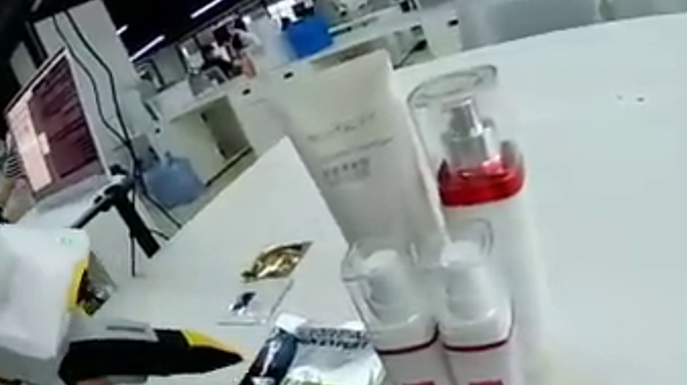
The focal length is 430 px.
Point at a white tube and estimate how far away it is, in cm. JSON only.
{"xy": [341, 113], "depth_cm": 18.3}
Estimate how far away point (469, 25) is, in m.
1.102
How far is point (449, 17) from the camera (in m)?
2.100
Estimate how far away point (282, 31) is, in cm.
279.8
